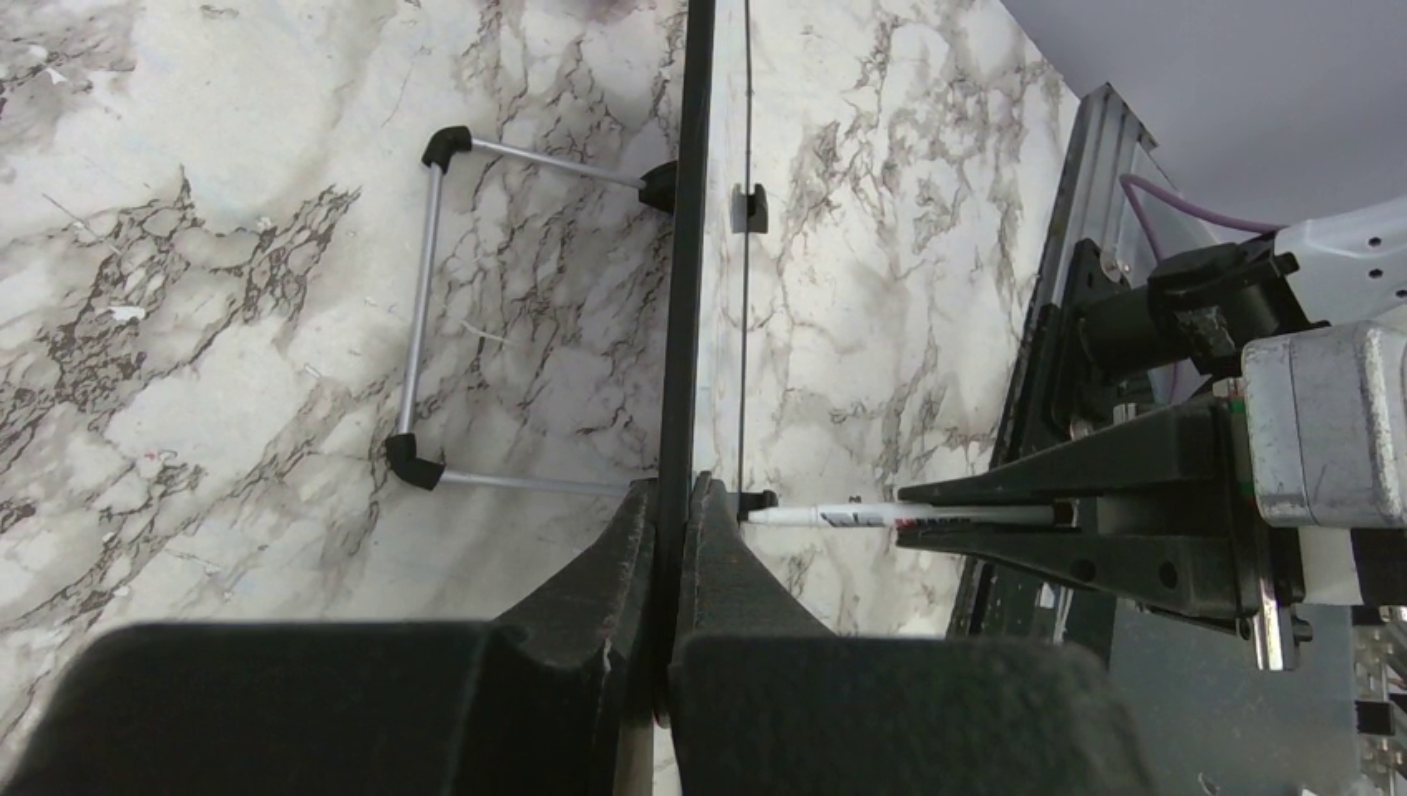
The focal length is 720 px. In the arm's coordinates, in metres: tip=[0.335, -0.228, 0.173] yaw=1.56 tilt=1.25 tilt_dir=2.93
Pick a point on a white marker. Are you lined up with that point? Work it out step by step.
White marker: at (876, 514)
Spot straight below the gripper: (477, 567)
Offset right in the image ≈ 0.140 m
Offset up in the image ≈ 0.022 m
Image right, in the arm's axes = (cos(yaw), sin(yaw)) = (cos(1.56), sin(1.56)) = (0.011, 1.000)
Image up, in the arm's axes = (-sin(yaw), cos(yaw)) = (-1.000, 0.011)
Move = offset right · image right + offset up · image up = 0.140 · (0.011, 1.000) + 0.022 · (-1.000, 0.011) = (-0.020, 0.140) m
New position = tip + move = (0.335, -0.228) + (-0.020, 0.140) = (0.315, -0.088) m
Distance to move = √((-0.020)² + 0.140²) = 0.141 m
Lined up (within 0.02 m)? 0.141 ≥ 0.02, so no
